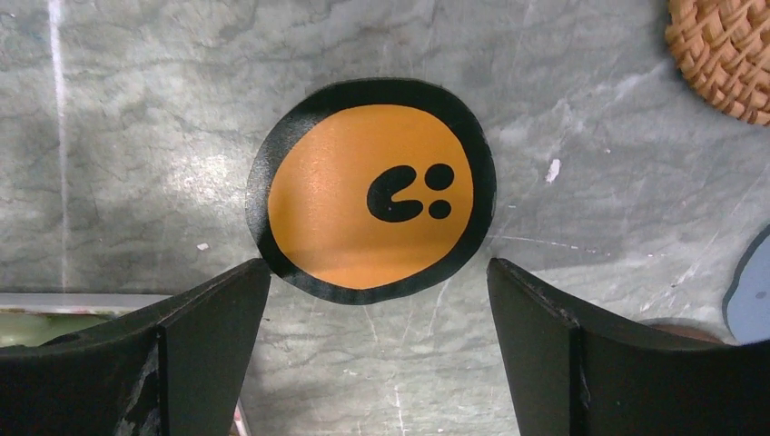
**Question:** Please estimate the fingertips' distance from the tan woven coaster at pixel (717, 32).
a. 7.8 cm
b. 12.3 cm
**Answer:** b. 12.3 cm

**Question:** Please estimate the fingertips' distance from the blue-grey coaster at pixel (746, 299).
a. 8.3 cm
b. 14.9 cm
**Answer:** b. 14.9 cm

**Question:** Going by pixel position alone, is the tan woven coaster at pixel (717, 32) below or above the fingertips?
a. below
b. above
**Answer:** b. above

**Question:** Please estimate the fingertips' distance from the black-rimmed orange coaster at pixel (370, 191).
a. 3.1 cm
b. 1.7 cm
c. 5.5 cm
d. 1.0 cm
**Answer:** a. 3.1 cm

